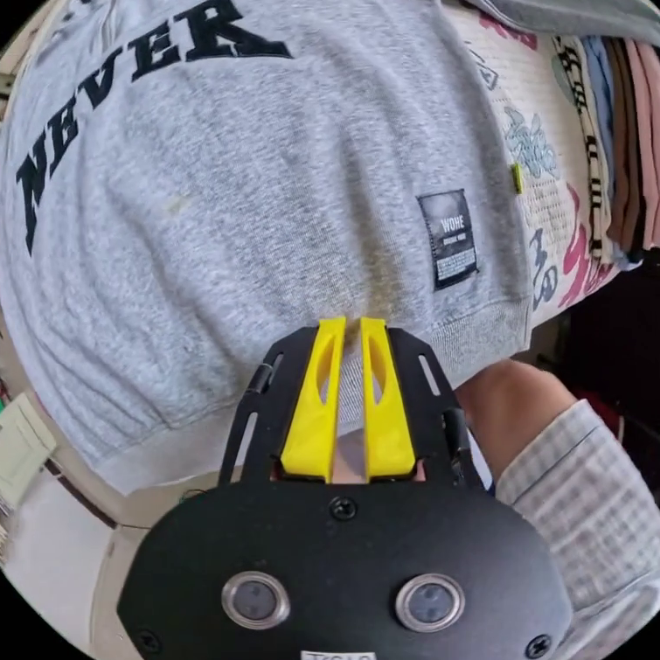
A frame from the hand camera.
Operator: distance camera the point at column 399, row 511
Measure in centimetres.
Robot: 4.6 centimetres
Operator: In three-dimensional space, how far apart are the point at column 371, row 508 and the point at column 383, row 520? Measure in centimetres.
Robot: 0.4 centimetres
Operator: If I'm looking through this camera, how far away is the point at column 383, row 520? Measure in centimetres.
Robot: 4.5 centimetres
